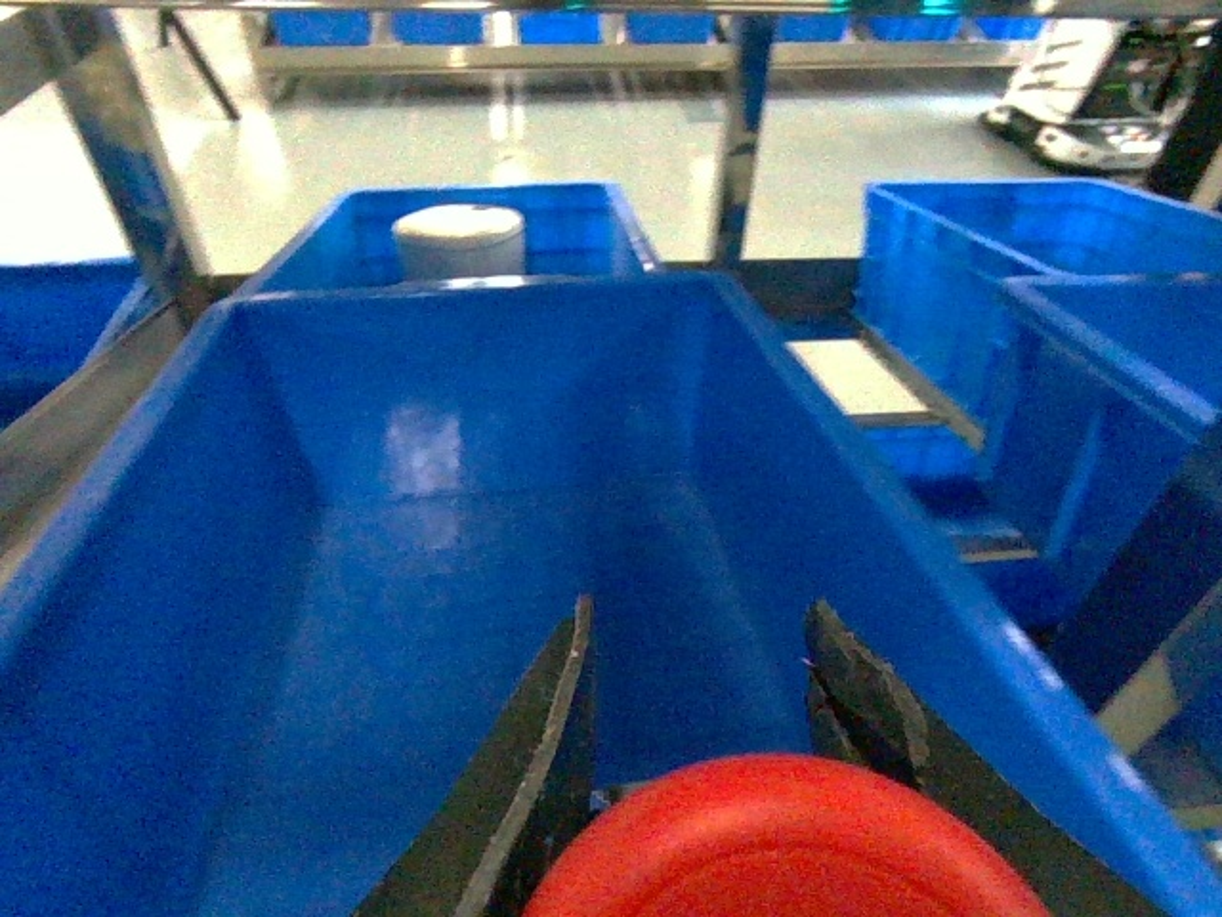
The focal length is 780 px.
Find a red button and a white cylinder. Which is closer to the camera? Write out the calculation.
Red button: pixel (783, 839), depth: about 6.2 cm
White cylinder: pixel (457, 239), depth: about 82.7 cm
Comparison: 6.2 < 82.7
Answer: red button
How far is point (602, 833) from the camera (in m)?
0.070
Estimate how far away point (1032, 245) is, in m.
1.022
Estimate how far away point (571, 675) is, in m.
0.083
